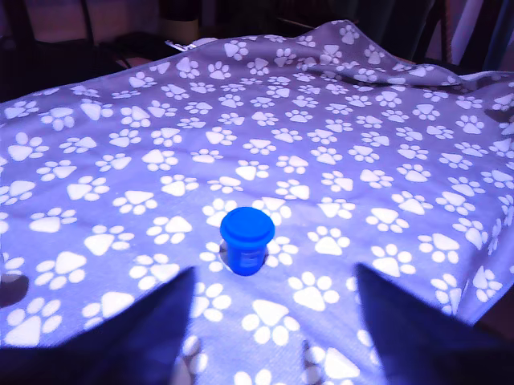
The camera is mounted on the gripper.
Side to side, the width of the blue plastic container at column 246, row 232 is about 0.032 meters.
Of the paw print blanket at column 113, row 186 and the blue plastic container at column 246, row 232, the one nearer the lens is the blue plastic container.
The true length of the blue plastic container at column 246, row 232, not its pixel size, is 0.045 meters.
